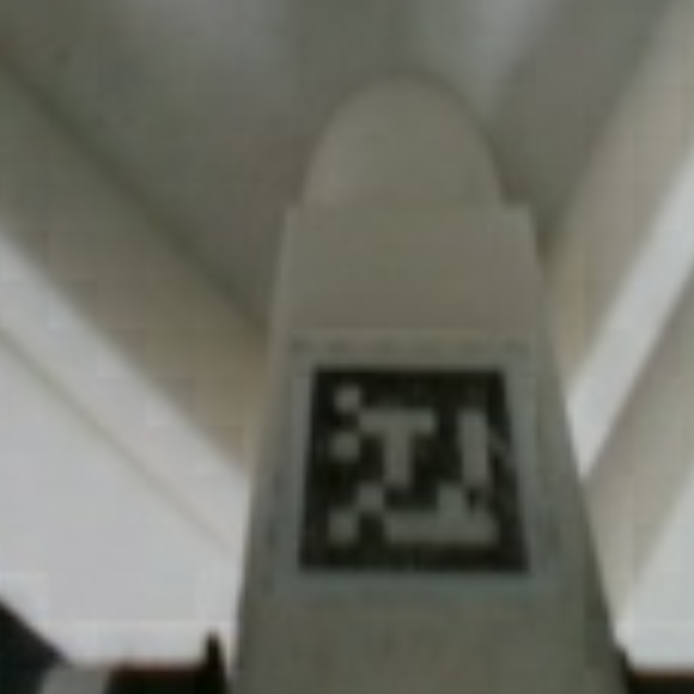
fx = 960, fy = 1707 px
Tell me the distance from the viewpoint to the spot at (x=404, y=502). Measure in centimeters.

7.9 cm

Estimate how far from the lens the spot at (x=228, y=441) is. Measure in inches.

5.3 in

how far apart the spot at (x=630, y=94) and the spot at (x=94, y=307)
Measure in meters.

0.080 m

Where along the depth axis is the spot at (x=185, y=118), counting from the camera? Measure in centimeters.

14.5 cm

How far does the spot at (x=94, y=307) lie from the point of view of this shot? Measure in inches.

5.2 in

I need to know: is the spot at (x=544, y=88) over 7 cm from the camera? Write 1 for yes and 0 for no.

1

